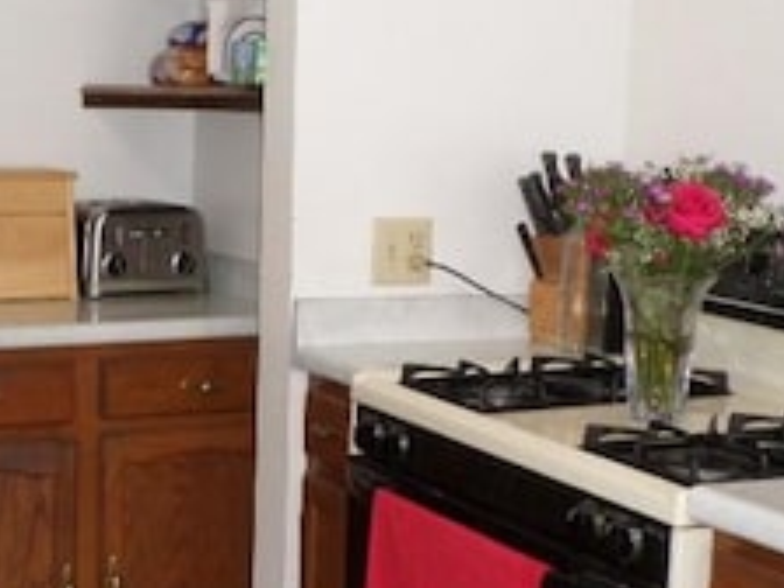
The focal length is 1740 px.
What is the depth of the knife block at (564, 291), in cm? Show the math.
Endpoints: (567, 232), (561, 353)
Physical size ≈ 19.1 cm
Apparent size = √((567 − 561)² + (353 − 232)²) = 121 px
Distance = focal length × physical size ÷ apparent size = 1740 × 19.1 ÷ 121 = 274.7 cm
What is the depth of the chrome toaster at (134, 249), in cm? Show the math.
Endpoints: (76, 249), (207, 249)
Physical size ≈ 25.4 cm
Apparent size = 207 − 76 = 131 px
Distance = focal length × physical size ÷ apparent size = 1740 × 25.4 ÷ 131 = 337.4 cm
